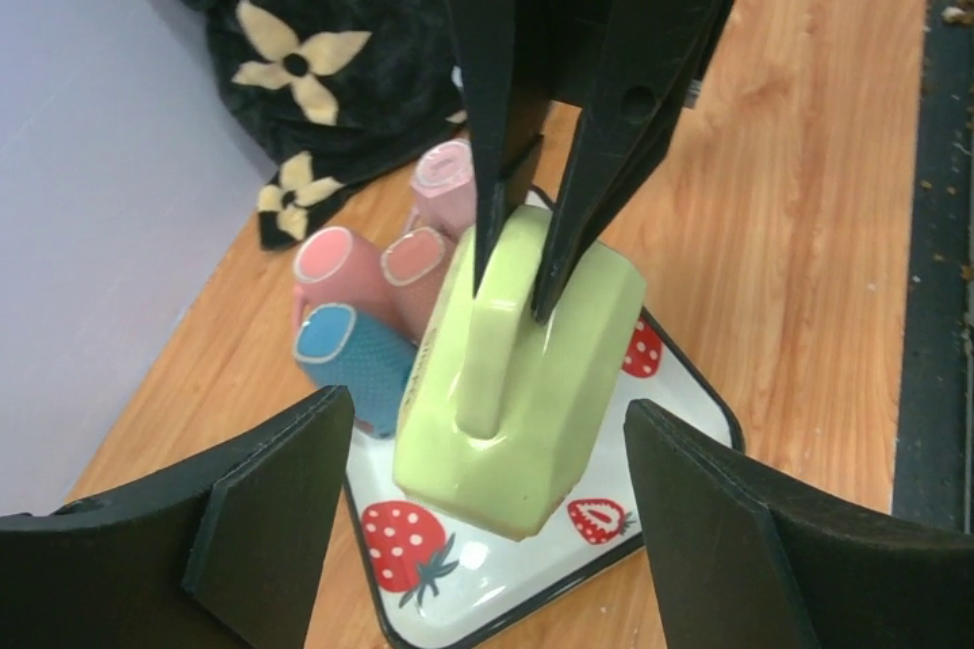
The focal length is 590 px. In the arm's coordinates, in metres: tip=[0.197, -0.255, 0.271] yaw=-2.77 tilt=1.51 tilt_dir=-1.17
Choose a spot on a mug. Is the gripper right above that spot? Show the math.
Mug: pixel (353, 354)
Spot straight below the gripper: (668, 601)
Offset right in the image ≈ -0.173 m
Offset up in the image ≈ 0.151 m
Image right, in the arm's axes = (cos(yaw), sin(yaw)) = (cos(-2.77), sin(-2.77)) = (-0.932, -0.363)
Image up, in the arm's axes = (-sin(yaw), cos(yaw)) = (0.363, -0.932)
Move = offset right · image right + offset up · image up = -0.173 · (-0.932, -0.363) + 0.151 · (0.363, -0.932) = (0.216, -0.078) m
Target = tip + move = (0.197, -0.255) + (0.216, -0.078) = (0.413, -0.333) m
Distance to move = √(0.216² + (-0.078)²) = 0.230 m
Lined up (within 0.02 m)? 0.230 ≥ 0.02, so no
